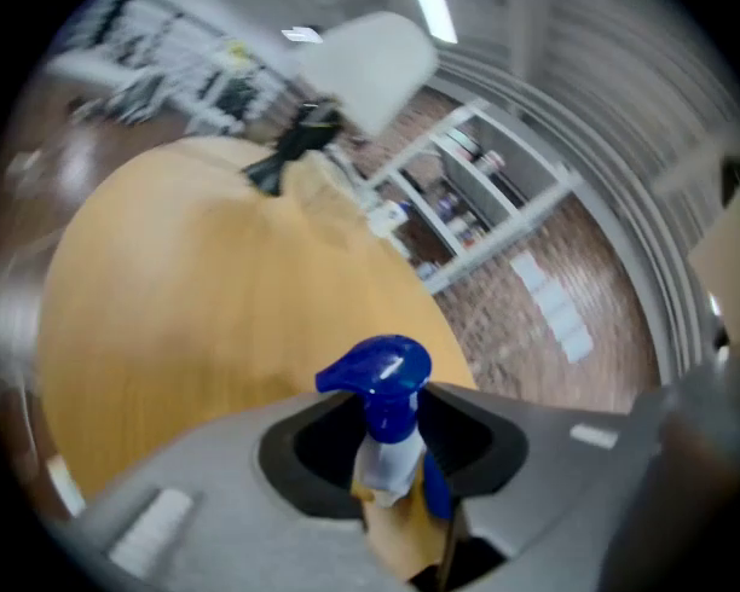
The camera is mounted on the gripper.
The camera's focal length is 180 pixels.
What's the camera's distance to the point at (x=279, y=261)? about 23.3 centimeters
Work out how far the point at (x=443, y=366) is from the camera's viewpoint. about 41.6 centimeters
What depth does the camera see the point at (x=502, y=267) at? about 133.7 centimeters
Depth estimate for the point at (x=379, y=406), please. about 9.6 centimeters
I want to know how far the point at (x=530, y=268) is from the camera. about 122.0 centimeters
